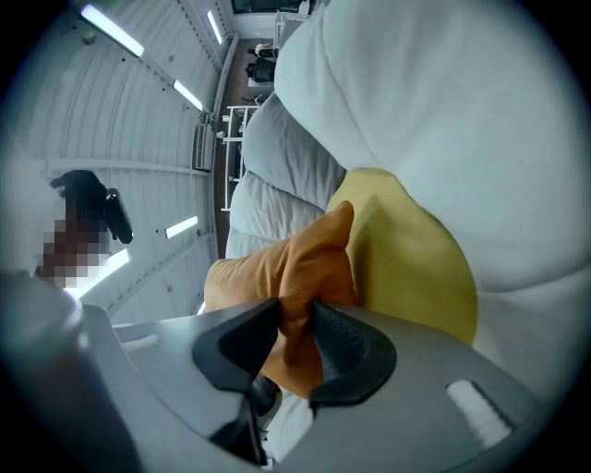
Q1. I'm trying to tell which is farther from the camera, point (184, 248) or point (172, 211).
Options: point (172, 211) | point (184, 248)
A1. point (184, 248)

Q2. Depth to point (224, 159), please.
Options: 3.74 metres | 5.54 metres
A2. 3.74 metres

Q3. What distance is point (178, 199) from the camera at?
Options: 2.73 metres | 5.25 metres
A3. 2.73 metres

Q4. is point (270, 200) behind point (175, 313) depth-wise
Options: Yes | No
A4. No

Q5. Tell me the distance between the camera and point (171, 176).
Options: 2.36 metres | 1.47 metres | 3.78 metres
A5. 2.36 metres

Q6. Please estimate how far point (178, 199) lies from point (270, 200).
Options: 2.07 metres | 1.16 metres | 3.68 metres
A6. 3.68 metres

